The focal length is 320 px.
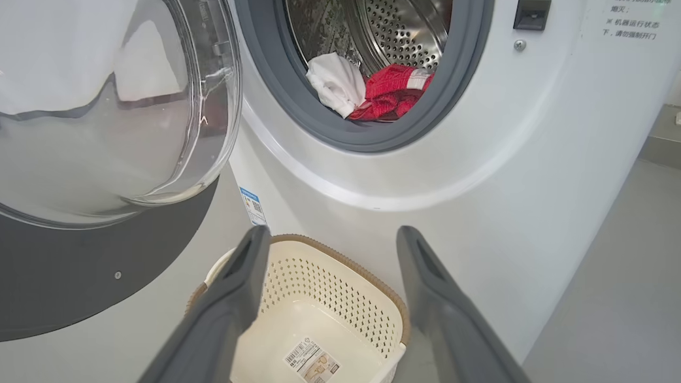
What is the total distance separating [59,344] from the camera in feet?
1.840

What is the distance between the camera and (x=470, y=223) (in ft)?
1.175

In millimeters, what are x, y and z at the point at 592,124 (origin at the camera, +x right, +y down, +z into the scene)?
(185, -49, 246)

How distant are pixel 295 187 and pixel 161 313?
0.384 meters

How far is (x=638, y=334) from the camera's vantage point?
0.512 metres

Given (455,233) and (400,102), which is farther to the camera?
(400,102)

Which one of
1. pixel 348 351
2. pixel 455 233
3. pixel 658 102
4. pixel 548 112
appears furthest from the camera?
pixel 348 351

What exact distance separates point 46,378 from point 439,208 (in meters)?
0.719

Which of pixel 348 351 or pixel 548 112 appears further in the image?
pixel 348 351

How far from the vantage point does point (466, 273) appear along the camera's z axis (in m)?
0.400

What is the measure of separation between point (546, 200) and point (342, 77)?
0.332 meters

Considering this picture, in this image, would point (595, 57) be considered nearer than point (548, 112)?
Yes

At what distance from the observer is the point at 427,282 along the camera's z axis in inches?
3.19

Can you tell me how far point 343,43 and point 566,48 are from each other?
555mm

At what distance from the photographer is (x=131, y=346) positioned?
55.4cm

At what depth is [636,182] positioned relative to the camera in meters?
0.829

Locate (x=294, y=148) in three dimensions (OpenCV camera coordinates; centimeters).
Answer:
(-7.7, -6.9, 52.6)

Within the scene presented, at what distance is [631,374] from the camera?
464mm

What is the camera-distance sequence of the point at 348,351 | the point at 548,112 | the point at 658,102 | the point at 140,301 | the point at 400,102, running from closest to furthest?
the point at 658,102, the point at 548,112, the point at 400,102, the point at 348,351, the point at 140,301

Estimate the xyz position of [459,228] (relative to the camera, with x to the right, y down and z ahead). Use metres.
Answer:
(0.134, 0.043, 0.370)

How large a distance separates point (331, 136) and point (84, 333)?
0.618 metres

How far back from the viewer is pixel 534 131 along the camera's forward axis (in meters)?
0.273

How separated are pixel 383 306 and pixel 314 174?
228mm
